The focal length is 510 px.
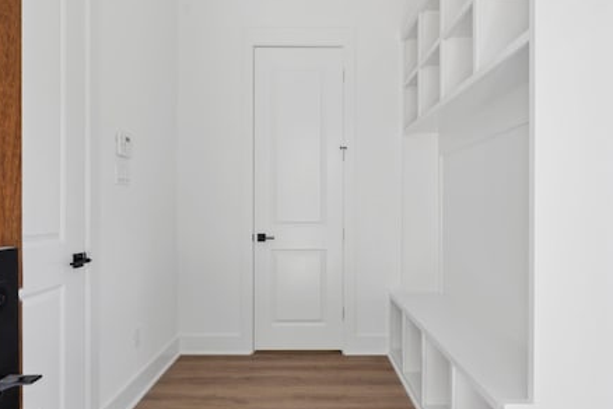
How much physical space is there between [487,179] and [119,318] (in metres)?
2.00

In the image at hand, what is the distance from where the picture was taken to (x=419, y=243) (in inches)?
144

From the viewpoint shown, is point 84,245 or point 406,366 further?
point 406,366

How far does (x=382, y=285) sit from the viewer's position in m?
3.82

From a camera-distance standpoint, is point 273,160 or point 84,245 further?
point 273,160

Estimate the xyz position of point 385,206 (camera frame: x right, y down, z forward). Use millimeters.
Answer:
(597, 18, 3835)

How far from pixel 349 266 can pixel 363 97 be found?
4.19 ft

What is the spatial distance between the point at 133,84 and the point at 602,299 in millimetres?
2499

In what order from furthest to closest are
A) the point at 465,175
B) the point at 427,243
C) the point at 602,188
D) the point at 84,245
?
the point at 427,243, the point at 465,175, the point at 84,245, the point at 602,188

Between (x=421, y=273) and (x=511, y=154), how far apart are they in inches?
62.3

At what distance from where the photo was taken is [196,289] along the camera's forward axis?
151 inches

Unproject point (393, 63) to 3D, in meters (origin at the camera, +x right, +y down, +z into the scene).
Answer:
(0.66, -1.06, 3.88)

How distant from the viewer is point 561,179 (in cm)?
155

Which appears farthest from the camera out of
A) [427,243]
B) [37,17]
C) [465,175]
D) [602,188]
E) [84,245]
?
[427,243]

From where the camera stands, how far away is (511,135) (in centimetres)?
223

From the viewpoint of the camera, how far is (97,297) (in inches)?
91.4

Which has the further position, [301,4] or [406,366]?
[301,4]

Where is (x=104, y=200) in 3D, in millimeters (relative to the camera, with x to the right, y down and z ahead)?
(-954, -15, 2430)

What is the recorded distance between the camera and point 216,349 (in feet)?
12.5

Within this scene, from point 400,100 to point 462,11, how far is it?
1.59 m

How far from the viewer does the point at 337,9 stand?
12.7 ft

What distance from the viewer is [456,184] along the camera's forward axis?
3098 millimetres

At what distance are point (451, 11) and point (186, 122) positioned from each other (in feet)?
6.86
